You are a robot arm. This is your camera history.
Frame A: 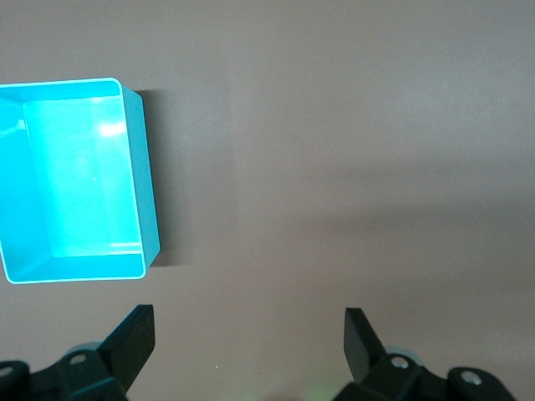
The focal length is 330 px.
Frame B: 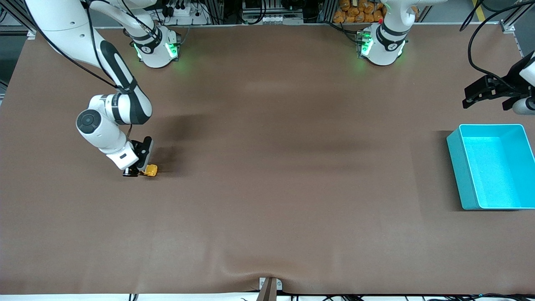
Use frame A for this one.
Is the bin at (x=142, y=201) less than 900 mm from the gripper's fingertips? Yep.
